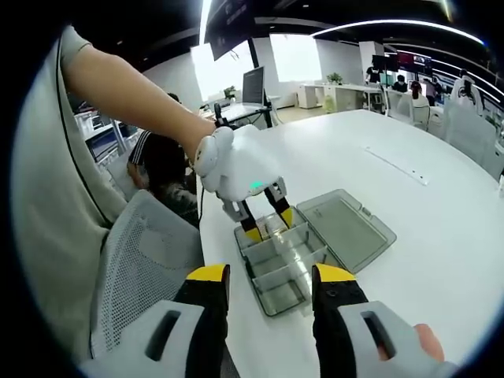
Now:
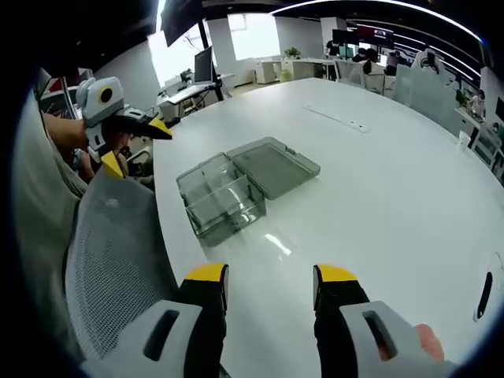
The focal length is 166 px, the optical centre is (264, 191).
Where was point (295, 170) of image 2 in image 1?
[370, 236]
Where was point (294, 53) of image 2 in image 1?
[336, 79]
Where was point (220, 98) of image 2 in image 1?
[269, 124]
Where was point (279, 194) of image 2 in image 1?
[357, 267]
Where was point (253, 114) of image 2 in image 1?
[313, 151]
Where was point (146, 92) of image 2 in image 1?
[188, 104]
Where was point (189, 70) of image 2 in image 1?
[233, 87]
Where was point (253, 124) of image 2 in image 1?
[315, 164]
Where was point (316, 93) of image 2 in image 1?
[371, 130]
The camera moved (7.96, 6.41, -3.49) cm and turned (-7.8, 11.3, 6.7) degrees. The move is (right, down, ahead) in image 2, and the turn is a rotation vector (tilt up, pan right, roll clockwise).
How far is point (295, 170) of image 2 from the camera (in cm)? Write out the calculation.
Same point in image 1: (370, 236)
Lens distortion: too large to triangulate
Depth by eye ~ 31.5 cm
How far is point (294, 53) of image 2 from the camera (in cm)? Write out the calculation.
Same point in image 1: (336, 79)
Lens distortion: too large to triangulate
Depth by eye ~ 337.8 cm
